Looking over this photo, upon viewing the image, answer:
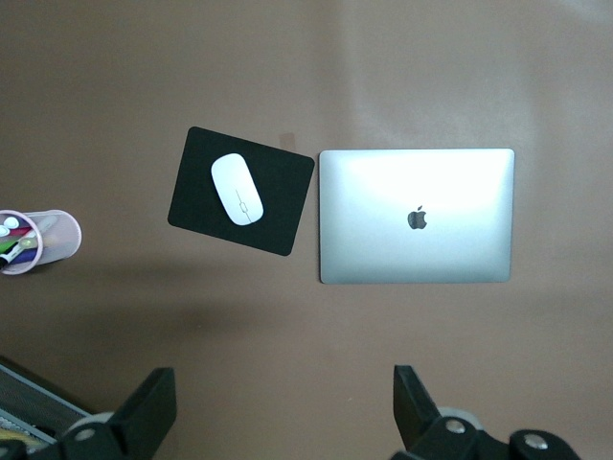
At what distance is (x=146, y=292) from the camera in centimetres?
60.9

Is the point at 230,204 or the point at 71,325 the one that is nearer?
the point at 230,204

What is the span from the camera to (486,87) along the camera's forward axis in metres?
0.568

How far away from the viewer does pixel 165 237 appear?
599mm

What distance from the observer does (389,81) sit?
570mm

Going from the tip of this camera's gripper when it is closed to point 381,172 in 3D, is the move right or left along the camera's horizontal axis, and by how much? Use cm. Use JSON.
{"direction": "right", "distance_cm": 12.2}

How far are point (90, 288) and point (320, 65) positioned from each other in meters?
0.517

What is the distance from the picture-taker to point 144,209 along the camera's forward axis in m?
0.595

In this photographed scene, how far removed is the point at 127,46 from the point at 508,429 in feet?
2.873

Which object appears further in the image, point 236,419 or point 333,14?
point 236,419

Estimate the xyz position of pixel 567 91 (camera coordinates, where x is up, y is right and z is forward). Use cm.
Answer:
(21.9, 39.7, 56.5)

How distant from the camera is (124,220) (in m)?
0.598

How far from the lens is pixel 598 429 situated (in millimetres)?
615

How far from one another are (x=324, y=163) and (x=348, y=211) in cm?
8.3

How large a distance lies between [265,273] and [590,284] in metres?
0.524

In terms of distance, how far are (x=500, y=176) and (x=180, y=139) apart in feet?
1.654

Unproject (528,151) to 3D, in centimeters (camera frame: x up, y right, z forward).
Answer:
(12.9, 34.2, 57.6)

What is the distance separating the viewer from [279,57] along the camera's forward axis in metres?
0.569

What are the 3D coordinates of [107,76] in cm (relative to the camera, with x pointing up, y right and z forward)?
(24.7, -31.6, 57.6)

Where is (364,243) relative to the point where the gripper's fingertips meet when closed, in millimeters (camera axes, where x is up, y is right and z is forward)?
(47, 97, 424)

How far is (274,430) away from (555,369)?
18.84 inches

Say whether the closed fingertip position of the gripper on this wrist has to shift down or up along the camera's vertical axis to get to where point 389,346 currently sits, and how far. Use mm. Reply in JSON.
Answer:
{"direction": "down", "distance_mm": 123}

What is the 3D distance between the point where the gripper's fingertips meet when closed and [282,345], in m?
0.466

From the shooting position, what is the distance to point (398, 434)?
62.4 centimetres
